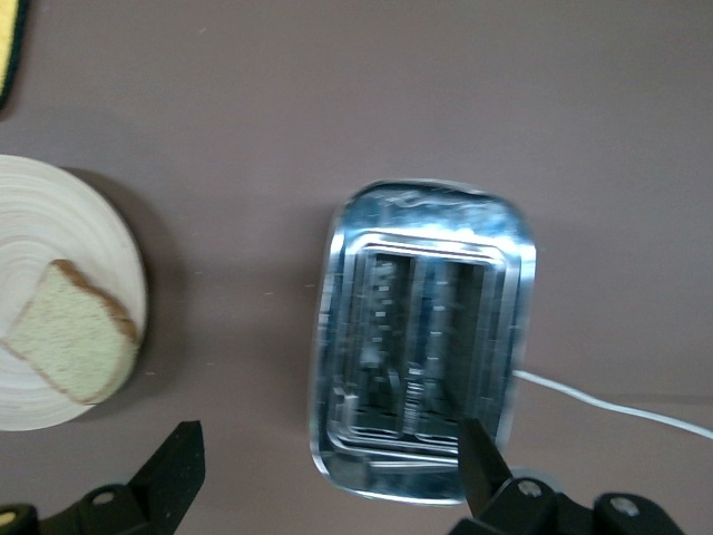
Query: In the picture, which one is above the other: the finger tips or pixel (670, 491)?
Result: the finger tips
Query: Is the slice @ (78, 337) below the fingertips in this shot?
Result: no
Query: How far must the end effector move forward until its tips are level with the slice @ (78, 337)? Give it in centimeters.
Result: 30.3
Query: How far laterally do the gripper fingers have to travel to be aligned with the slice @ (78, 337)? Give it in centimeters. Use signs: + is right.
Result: -29.4
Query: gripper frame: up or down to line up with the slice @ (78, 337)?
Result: down
